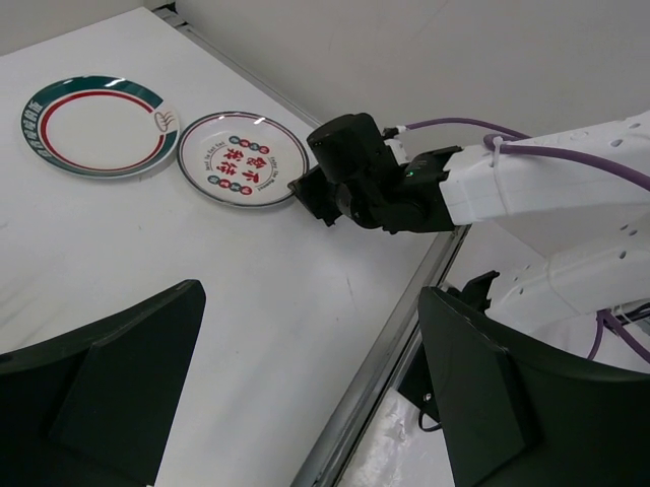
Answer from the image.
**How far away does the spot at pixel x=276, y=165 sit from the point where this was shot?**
About 64.3 centimeters from the camera.

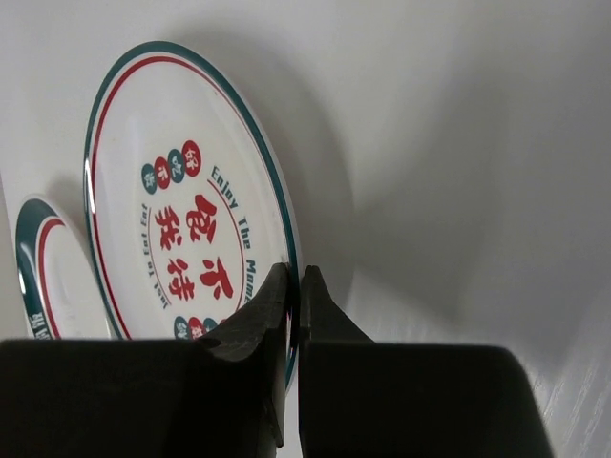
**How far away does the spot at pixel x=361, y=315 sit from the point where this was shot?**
About 15.3 centimeters from the camera.

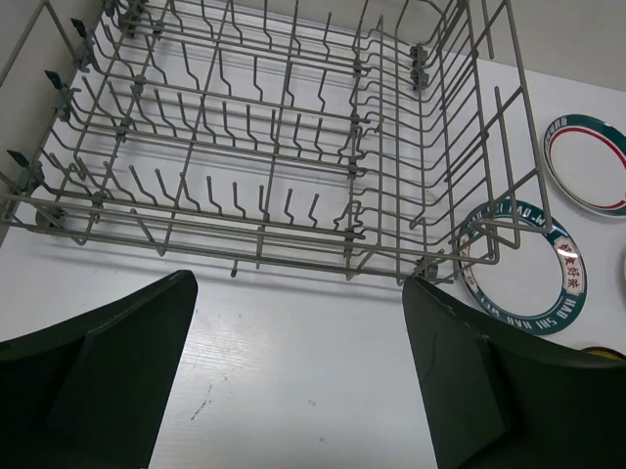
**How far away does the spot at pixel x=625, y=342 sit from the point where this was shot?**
About 54.0 centimeters from the camera.

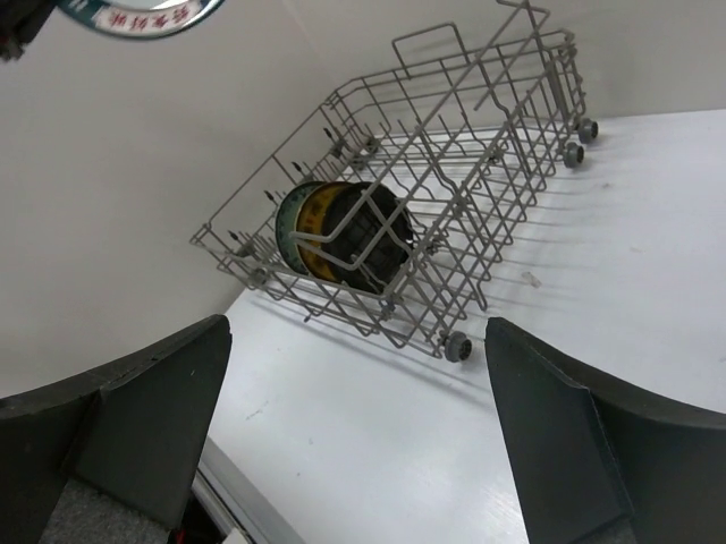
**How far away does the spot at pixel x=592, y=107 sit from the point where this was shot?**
About 64.7 centimeters from the camera.

